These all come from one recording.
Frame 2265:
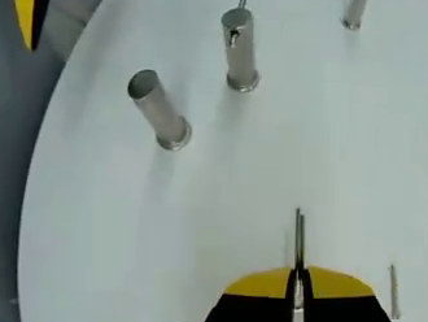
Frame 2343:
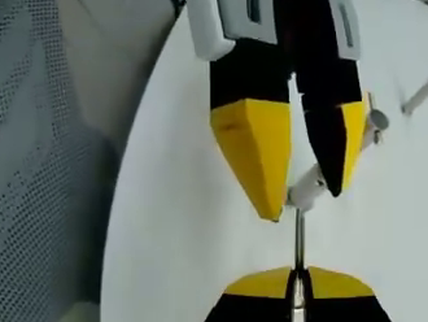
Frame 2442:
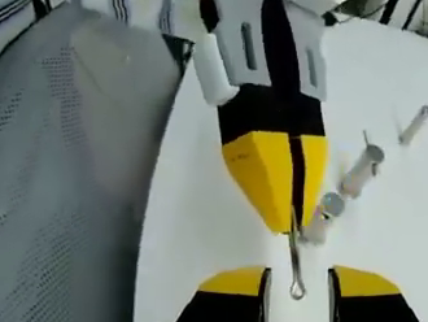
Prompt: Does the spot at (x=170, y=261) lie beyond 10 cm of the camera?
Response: yes

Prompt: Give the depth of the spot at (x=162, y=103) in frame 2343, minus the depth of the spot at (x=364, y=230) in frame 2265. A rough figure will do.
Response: 10 cm

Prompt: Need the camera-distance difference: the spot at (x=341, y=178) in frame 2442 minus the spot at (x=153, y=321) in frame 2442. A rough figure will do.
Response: 7 cm

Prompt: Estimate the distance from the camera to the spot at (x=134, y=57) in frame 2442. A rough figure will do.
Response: 29 cm

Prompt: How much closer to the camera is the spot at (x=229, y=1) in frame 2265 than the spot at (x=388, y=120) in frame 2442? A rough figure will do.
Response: 6 cm

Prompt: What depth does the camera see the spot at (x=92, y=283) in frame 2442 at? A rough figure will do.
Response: 22 cm

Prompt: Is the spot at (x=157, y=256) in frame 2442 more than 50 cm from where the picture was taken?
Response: no

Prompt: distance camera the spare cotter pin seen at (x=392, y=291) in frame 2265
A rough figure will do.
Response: 14 cm

